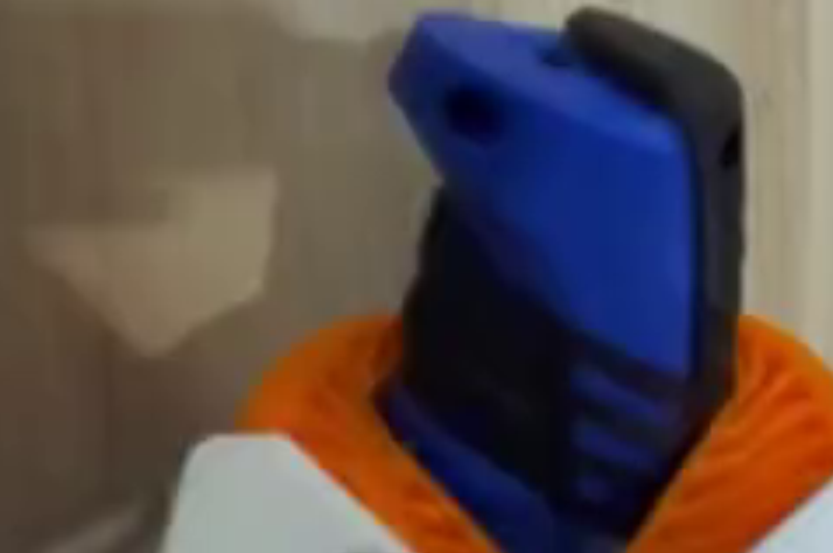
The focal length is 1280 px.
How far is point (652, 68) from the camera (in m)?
0.17
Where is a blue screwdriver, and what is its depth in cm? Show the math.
Location: (533, 155)
Endpoints: (402, 358), (734, 369)
Size in pixels = √((734 - 402)² + (369 - 358)²) = 332 px
True size ≈ 4.5 cm
Distance = focal length · true size / size in pixels = 1280 · 4.5 / 332 = 17.3 cm
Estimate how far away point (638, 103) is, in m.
0.17
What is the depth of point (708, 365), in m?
0.17
